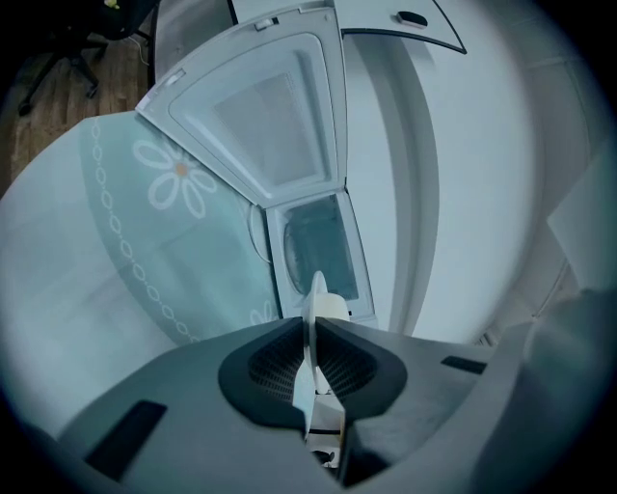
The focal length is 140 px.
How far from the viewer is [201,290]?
0.178m

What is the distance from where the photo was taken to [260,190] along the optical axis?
0.326 meters

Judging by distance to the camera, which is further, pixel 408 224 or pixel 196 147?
pixel 408 224

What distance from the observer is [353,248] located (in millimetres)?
352

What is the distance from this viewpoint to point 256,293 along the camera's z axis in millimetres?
317

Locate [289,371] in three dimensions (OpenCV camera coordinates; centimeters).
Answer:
(-1.3, 9.0, 8.5)

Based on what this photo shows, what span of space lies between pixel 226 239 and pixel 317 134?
0.245m

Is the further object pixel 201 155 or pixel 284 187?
pixel 284 187

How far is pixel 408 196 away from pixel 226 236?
0.855 meters

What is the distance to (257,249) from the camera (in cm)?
36.0

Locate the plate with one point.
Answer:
[315, 314]

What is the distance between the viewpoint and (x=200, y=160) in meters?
0.191

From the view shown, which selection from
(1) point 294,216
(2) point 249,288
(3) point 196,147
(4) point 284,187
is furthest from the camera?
(1) point 294,216

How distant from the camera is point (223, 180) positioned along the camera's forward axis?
267 millimetres

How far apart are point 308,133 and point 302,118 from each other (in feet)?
0.100

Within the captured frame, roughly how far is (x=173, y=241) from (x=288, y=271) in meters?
0.292

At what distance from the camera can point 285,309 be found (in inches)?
14.77

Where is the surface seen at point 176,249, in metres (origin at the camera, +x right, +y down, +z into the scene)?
(-0.172, 0.003, 0.152)
